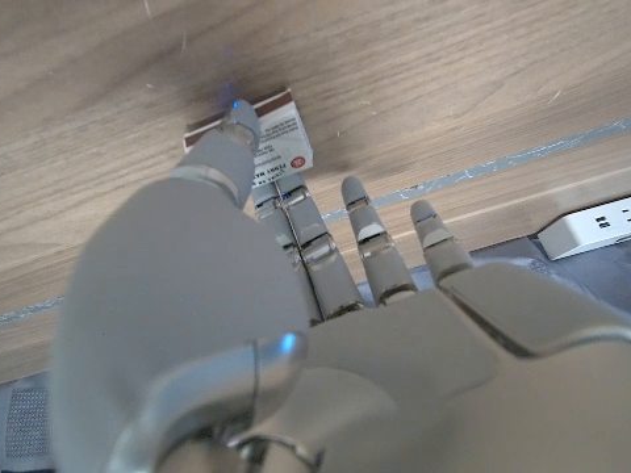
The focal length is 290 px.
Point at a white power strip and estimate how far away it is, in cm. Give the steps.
Location: (618, 220)
Opposite edges: (606, 202), (617, 241)
Apparent size = √((617 - 606)² + (241 - 202)²) = 41 px
Physical size ≈ 5.2 cm
Distance = focal length · physical size / apparent size = 290 · 5.2 / 41 = 36.8 cm
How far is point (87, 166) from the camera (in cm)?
14.6
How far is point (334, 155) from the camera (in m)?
0.182
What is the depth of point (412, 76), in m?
0.142
